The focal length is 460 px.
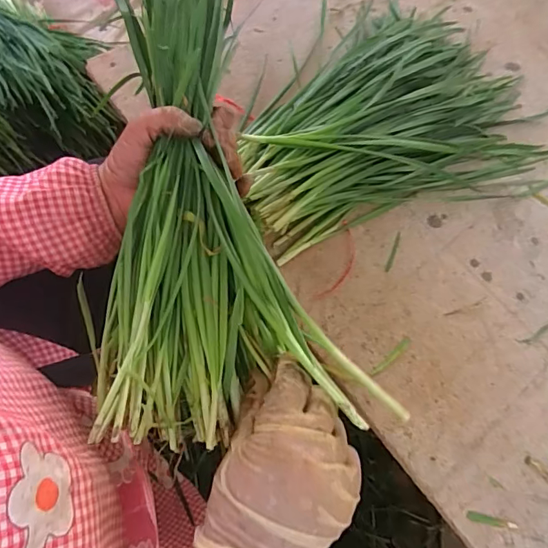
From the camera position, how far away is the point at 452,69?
2.100 feet

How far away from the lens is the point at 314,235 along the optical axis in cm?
51.0

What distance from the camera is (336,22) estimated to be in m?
0.660

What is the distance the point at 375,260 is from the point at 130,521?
13.71 inches

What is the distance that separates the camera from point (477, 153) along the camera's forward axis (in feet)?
1.999

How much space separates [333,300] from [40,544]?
349mm

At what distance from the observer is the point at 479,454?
46.8cm

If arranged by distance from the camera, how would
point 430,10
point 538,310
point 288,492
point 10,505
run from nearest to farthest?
1. point 10,505
2. point 288,492
3. point 538,310
4. point 430,10

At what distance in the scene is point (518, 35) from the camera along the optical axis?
0.732 meters

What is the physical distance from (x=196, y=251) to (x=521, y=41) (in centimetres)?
68.9

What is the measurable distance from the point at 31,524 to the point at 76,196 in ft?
0.698

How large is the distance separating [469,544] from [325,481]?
0.252 m

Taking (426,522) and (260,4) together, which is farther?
(426,522)

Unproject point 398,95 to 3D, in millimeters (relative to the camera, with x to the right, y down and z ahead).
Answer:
(140, -207, 538)

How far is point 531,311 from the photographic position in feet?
1.775

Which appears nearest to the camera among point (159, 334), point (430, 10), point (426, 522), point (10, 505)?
point (10, 505)

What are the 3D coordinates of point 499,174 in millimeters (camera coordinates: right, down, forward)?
(280, -129, 611)

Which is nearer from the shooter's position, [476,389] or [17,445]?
[17,445]

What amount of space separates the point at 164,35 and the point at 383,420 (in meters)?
0.389

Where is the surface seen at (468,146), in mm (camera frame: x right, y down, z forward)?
(241, -165, 606)

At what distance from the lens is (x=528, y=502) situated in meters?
0.461

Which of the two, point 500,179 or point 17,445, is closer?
point 17,445

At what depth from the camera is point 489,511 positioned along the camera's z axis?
45.0cm
